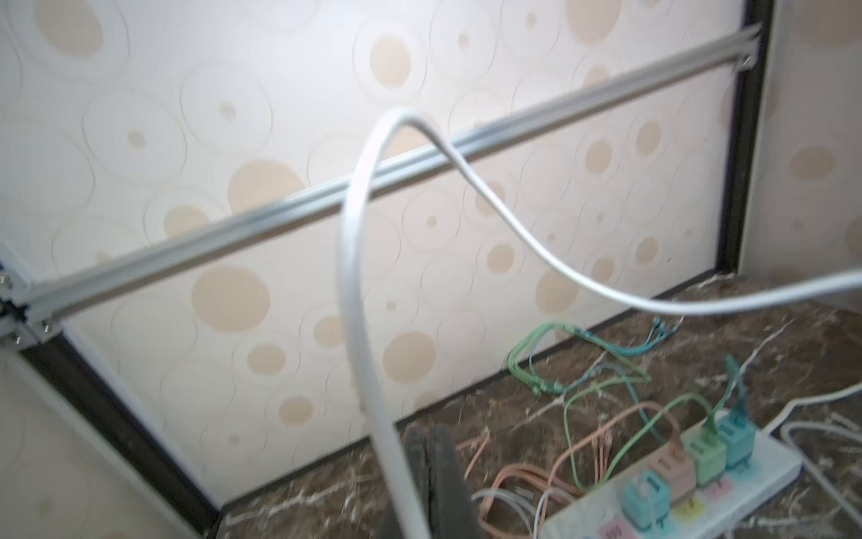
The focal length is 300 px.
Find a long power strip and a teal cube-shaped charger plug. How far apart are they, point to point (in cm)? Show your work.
Long power strip: at (725, 500), depth ≈ 32.4 cm
Teal cube-shaped charger plug: at (644, 497), depth ≈ 30.7 cm
Gap across the image ≈ 10.1 cm
Depth gap = 32.4 - 30.7 = 1.7 cm
Total distance = √(gap across the image² + depth gap²) = √(10.1² + 1.7²) = 10.2 cm
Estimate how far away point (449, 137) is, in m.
0.473
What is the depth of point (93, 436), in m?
0.430
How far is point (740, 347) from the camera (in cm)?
50.0
